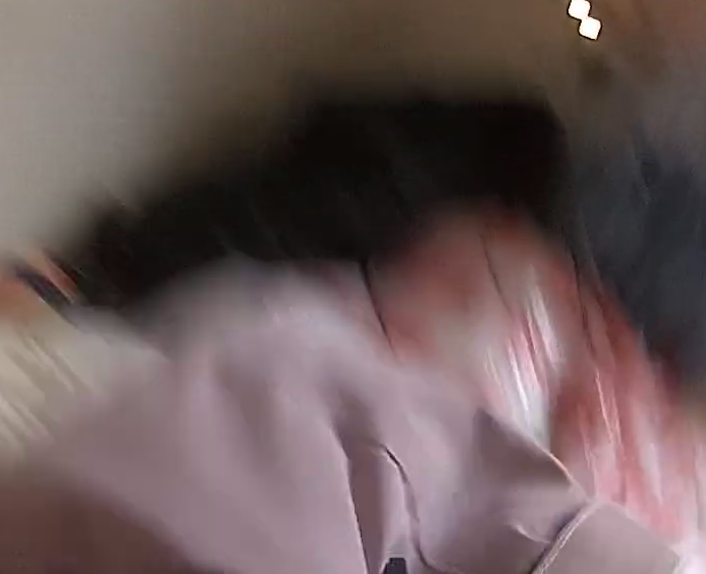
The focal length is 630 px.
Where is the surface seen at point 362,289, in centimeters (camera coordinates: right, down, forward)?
(1.0, 0.2, 69.2)

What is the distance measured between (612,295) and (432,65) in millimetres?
509

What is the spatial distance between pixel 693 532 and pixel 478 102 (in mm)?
695

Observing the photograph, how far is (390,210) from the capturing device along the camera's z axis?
2.462 ft

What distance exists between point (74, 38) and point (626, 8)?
0.84 m

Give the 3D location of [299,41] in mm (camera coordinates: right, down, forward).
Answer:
(-84, -400, 965)

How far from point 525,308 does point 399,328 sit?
192 mm

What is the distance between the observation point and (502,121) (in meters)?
0.98

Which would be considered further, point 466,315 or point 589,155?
point 589,155

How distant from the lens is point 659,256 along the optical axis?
3.108 feet

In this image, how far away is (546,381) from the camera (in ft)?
2.34

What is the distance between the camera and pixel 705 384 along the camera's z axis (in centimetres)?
94.2

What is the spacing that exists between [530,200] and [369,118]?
356 mm

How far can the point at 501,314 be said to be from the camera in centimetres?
73.5

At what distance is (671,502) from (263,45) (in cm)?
81.8

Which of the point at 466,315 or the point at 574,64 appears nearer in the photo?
the point at 466,315

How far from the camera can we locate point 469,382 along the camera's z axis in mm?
649

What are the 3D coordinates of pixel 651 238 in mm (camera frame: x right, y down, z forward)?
(480, -97, 950)

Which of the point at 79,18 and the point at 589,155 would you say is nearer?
the point at 79,18

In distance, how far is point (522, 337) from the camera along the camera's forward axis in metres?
0.73

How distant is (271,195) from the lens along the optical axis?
70.3 centimetres
